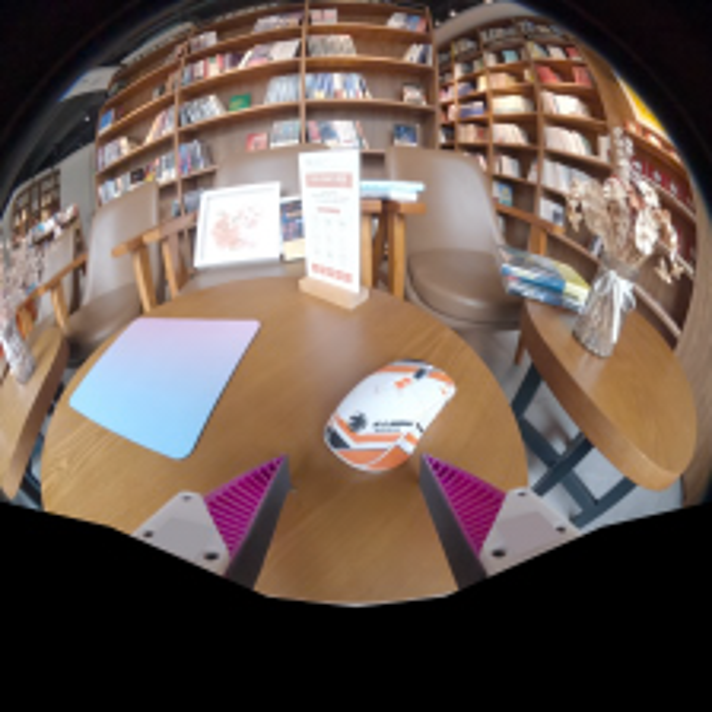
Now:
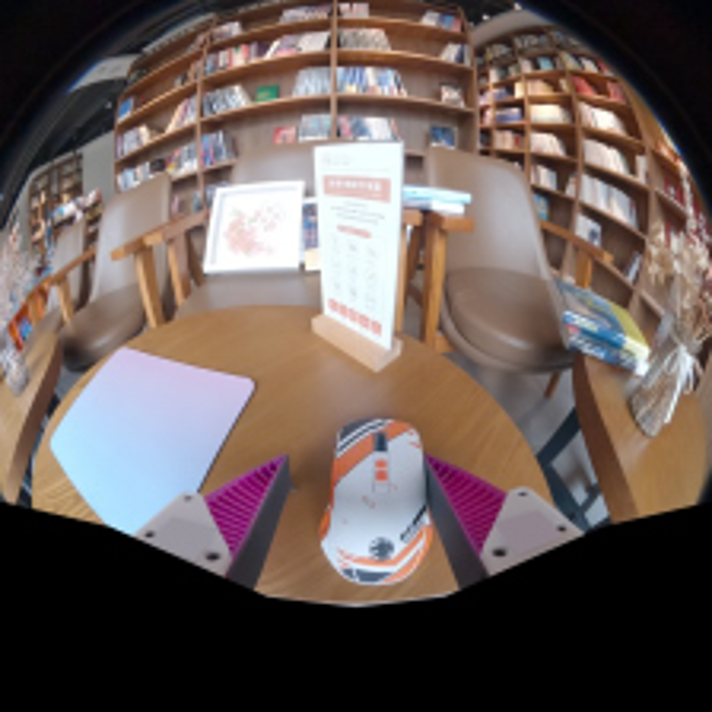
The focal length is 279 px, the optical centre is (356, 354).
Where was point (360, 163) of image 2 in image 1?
[331, 163]
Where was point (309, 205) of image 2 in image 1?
[286, 203]
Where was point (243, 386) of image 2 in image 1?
[248, 327]
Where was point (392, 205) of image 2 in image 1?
[354, 189]
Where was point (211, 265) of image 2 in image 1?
[201, 260]
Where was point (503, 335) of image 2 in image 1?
[459, 297]
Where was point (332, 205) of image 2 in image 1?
[312, 193]
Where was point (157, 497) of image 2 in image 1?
[184, 405]
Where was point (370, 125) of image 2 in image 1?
[337, 128]
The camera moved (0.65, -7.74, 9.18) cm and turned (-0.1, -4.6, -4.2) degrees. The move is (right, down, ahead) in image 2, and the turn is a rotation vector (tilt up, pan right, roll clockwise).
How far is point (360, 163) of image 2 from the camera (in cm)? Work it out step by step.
In image 1: (331, 163)
Lens distortion: too large to triangulate
Depth by eye ≈ 18.9 cm
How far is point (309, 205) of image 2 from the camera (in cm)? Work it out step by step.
In image 1: (286, 203)
Lens distortion: too large to triangulate
Depth by eye ≈ 71.7 cm
